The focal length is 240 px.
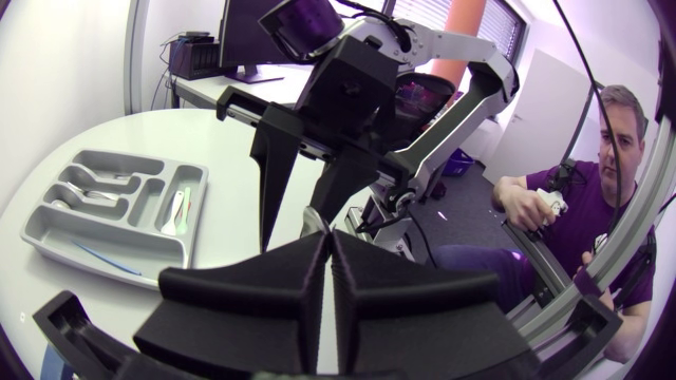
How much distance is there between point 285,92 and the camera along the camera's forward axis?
118.5 centimetres

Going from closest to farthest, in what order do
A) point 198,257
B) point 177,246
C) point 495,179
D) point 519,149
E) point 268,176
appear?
point 268,176
point 177,246
point 198,257
point 519,149
point 495,179

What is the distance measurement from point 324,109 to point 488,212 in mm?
2615

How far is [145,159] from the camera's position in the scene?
15.53 inches

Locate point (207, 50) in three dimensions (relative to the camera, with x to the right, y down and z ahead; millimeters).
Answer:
(-636, -645, 1029)

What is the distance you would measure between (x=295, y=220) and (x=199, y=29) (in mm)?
1561

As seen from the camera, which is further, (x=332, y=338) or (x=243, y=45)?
(x=243, y=45)

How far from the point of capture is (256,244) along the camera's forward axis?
374mm

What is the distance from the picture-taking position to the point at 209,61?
1086 millimetres

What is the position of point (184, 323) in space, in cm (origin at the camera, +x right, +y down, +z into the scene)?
(-2.6, 2.7, 3.1)

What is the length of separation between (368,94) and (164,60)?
4.946 ft

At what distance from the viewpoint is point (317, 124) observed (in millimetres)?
168

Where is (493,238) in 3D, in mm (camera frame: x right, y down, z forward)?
(1505, 599, 1741)

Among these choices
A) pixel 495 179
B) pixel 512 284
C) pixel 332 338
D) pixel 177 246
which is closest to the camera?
pixel 332 338

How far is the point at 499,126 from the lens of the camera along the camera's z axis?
2.93 m

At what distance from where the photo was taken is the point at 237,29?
37.00 inches

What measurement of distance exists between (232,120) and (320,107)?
67.4cm

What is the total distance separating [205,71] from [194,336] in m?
1.38

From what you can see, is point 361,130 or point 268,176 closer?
point 268,176

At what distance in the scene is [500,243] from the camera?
5.547 ft

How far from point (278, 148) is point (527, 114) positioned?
3411 millimetres

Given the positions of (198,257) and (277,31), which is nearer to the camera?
(277,31)

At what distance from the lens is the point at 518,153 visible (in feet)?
7.83
